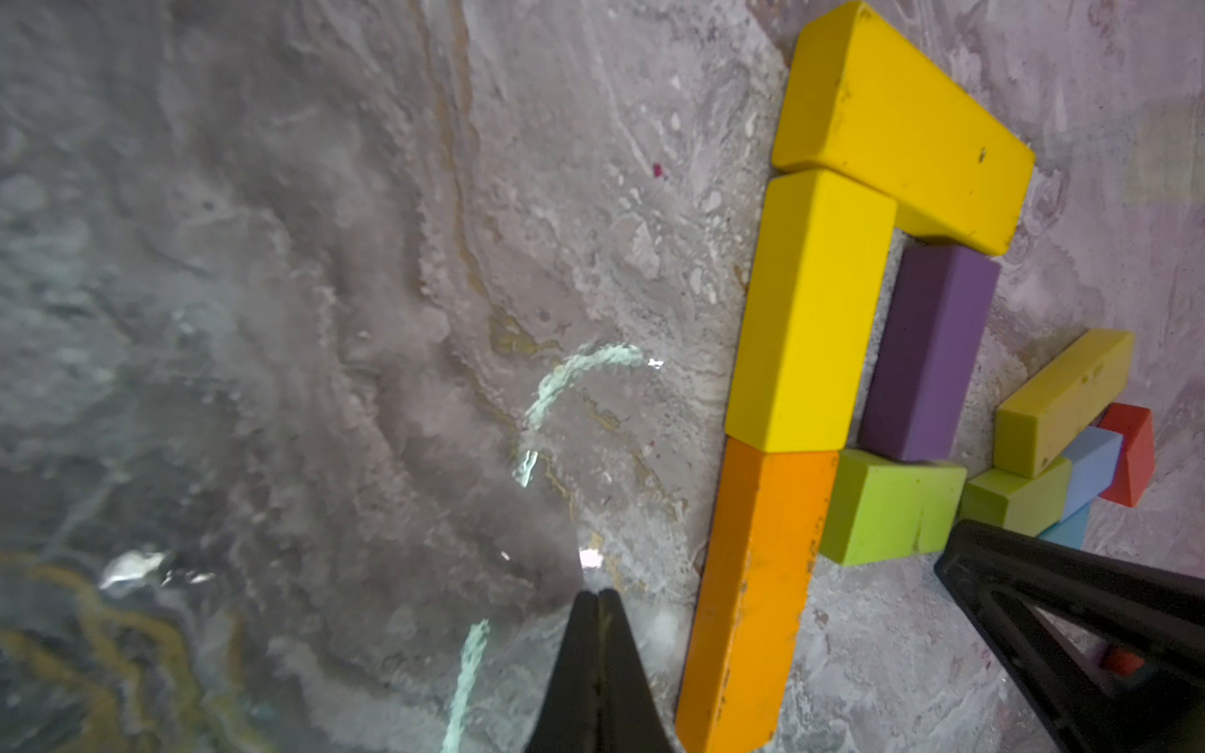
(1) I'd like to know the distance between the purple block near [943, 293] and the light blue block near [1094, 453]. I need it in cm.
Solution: Straight-line distance, the purple block near [943, 293] to the light blue block near [1094, 453]: 17.3 cm.
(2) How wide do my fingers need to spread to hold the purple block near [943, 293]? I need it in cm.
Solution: The purple block near [943, 293] has a width of 3.0 cm.
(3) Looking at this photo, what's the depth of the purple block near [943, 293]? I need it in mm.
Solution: The range from the camera to the purple block near [943, 293] is 121 mm.
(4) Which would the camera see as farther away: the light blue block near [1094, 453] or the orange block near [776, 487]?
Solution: Ranking the light blue block near [1094, 453] and the orange block near [776, 487] by depth, the farther comes out as the light blue block.
